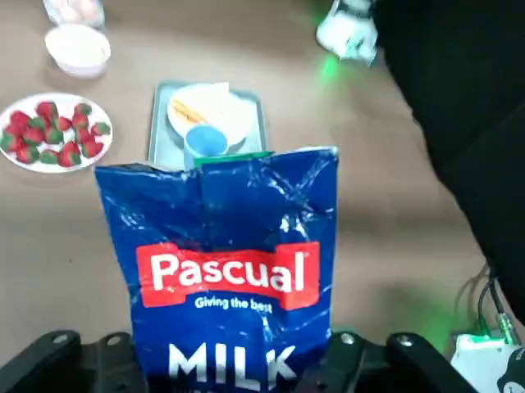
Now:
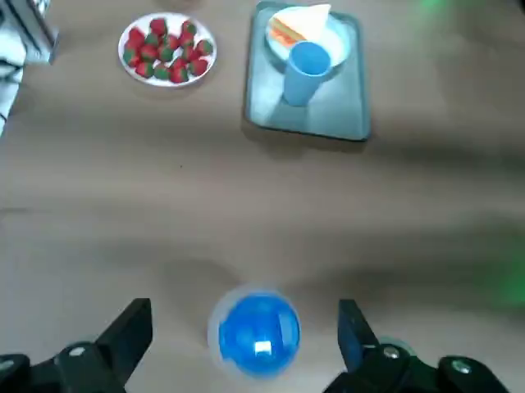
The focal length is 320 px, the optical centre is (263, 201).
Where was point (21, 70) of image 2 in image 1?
out of view
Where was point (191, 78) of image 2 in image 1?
[85, 161]
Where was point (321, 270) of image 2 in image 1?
hidden
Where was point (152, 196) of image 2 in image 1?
[32, 302]
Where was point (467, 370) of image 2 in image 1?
on the gripper
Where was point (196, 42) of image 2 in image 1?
[91, 123]
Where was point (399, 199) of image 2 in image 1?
hidden
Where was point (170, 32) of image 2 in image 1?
[60, 114]
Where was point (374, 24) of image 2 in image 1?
[273, 99]
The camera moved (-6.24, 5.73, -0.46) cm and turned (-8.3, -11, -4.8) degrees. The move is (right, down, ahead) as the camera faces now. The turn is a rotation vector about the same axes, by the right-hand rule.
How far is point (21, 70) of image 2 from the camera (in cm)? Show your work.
Same point in image 1: out of view, so can't triangulate
Depth by eye ≈ 57.5 cm
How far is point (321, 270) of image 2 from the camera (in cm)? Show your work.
Same point in image 1: hidden, so can't triangulate
Depth by eye ≈ 53.4 cm
